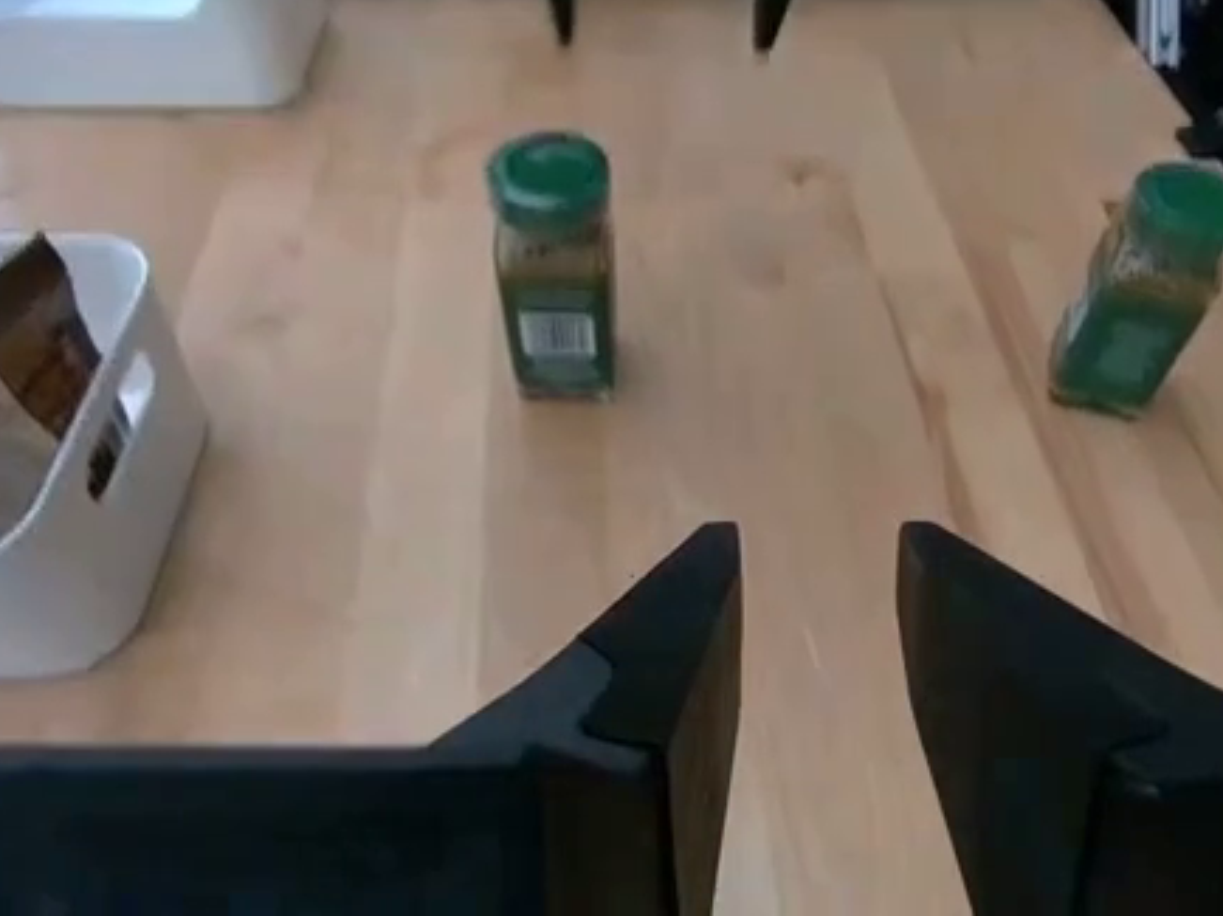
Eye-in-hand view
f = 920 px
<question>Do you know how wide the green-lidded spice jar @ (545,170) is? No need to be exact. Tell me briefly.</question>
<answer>4 cm or so.</answer>
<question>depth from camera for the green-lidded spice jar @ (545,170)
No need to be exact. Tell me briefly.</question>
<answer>32 cm or so.</answer>
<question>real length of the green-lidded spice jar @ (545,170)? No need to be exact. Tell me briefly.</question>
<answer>11 cm, roughly.</answer>
